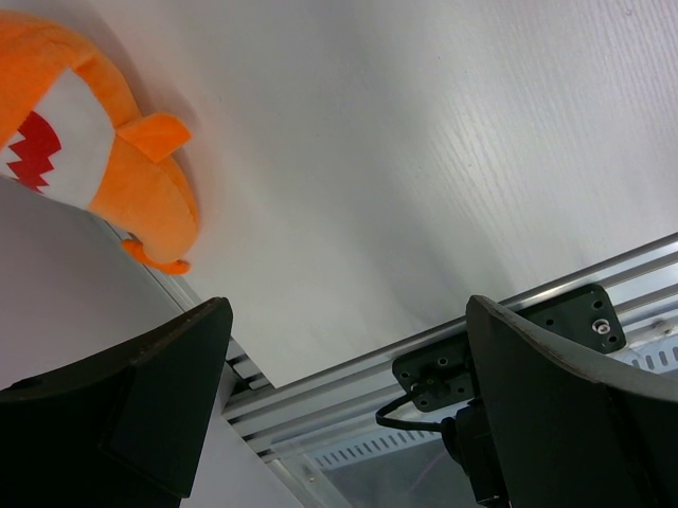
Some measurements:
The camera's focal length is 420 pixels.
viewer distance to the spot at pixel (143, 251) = 35 centimeters.
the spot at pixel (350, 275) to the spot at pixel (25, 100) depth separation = 13 centimeters.
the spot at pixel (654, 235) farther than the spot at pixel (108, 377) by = 24 centimeters.
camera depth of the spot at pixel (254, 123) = 32 centimeters.
